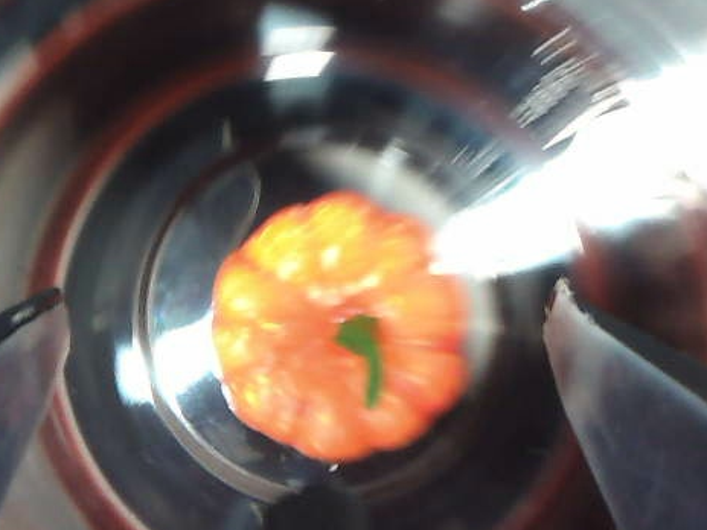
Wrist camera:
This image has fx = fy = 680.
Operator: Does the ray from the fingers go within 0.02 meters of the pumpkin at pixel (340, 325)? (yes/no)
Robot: No
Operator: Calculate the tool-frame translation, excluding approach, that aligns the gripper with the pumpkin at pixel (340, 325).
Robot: Right by 0.009 meters, then down by 0.034 meters
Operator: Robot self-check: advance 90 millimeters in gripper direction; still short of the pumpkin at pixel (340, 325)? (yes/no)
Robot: No
